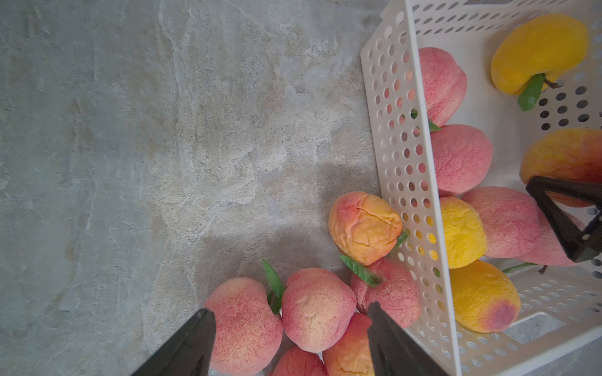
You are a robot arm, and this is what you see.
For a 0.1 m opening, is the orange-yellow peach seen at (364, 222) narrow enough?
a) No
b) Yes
b) Yes
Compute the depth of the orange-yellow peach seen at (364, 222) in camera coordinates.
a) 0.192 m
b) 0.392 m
a) 0.192 m
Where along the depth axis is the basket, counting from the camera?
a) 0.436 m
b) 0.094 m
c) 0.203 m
c) 0.203 m
